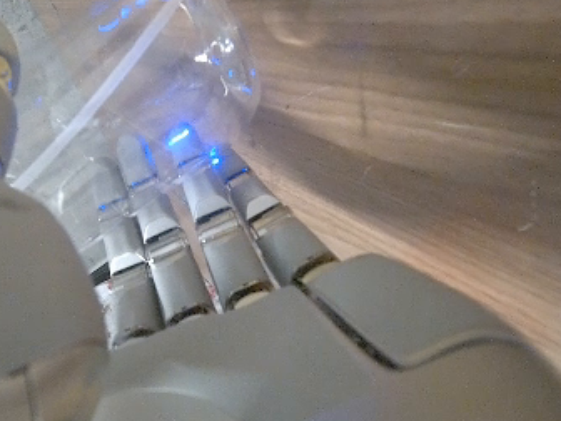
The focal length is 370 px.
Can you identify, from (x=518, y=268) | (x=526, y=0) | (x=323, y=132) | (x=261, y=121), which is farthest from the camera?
(x=261, y=121)

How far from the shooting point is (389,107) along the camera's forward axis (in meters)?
0.147

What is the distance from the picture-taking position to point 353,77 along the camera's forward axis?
151 mm

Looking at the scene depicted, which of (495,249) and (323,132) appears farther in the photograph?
(323,132)

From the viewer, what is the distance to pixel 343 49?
14.7cm

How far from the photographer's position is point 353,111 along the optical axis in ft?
0.528

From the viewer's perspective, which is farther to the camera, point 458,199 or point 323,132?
point 323,132

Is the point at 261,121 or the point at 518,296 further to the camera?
the point at 261,121

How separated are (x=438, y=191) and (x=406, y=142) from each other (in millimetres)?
19

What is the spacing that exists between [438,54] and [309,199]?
11.2 cm

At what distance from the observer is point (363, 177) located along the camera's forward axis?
18.0 centimetres

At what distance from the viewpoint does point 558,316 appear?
0.146 meters

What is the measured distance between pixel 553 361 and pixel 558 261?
0.147 ft

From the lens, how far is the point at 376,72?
14.2cm

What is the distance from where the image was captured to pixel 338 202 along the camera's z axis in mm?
206

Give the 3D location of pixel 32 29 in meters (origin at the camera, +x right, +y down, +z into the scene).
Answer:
(-0.495, -0.340, 0.665)

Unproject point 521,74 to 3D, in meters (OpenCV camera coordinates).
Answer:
(0.056, -0.030, 0.112)

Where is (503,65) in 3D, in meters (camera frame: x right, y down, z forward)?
(0.053, -0.033, 0.113)

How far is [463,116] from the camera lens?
0.129 metres

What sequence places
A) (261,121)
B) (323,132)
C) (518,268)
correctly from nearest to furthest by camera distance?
1. (518,268)
2. (323,132)
3. (261,121)

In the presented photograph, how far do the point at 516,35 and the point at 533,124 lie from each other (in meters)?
0.022

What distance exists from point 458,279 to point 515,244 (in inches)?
1.34

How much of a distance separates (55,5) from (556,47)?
1.845 feet
